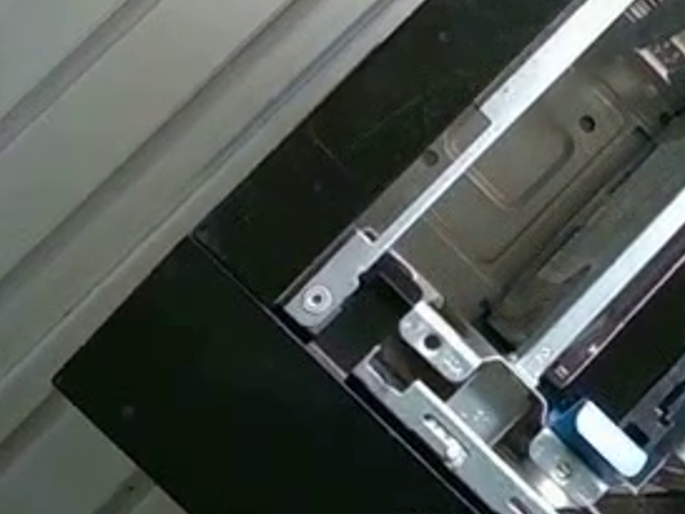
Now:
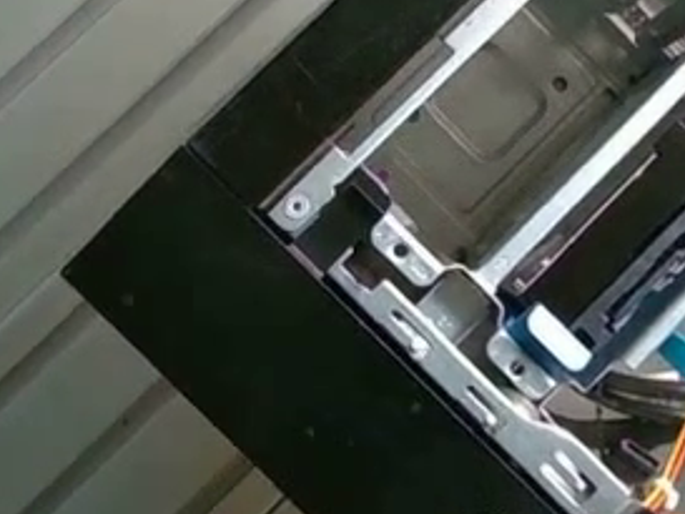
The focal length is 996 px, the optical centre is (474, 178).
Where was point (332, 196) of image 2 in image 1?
[356, 287]
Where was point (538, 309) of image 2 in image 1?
[586, 406]
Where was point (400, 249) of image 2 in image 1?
[431, 340]
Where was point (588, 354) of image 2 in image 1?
[642, 455]
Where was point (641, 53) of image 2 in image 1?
[674, 91]
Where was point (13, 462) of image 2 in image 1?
out of view
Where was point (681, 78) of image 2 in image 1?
out of view
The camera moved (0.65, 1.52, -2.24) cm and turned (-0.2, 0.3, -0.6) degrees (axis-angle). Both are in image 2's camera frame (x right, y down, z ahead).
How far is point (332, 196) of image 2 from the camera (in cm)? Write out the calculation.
In image 1: (356, 287)
Lens distortion: small
Without the rotation = (356, 287) rotated by (0.2, -0.3, 0.6) degrees = (350, 282)
Shift in y = 282 - 196 = 86 px
Pixels from centre = 282 - 178 = 104 px
Depth = (focal length * move down - pixels from centre * move ahead) / shift = (996 * 1.52 - 104 * (-2.24)) / 86 = (1513.92 - (-232.96)) / 86 = 1746.88 / 86 = 20.3 cm
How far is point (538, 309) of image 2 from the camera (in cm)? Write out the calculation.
In image 1: (586, 406)
Lens distortion: small
Without the rotation = (586, 406) rotated by (0.2, -0.3, 0.6) degrees = (578, 403)
Shift in y = 403 - 309 = 94 px
Pixels from centre = 403 - 178 = 225 px
Depth = (focal length * move down - pixels from centre * move ahead) / shift = (996 * 1.52 - 225 * (-2.24)) / 94 = (1513.92 - (-504)) / 94 = 2017.92 / 94 = 21.5 cm
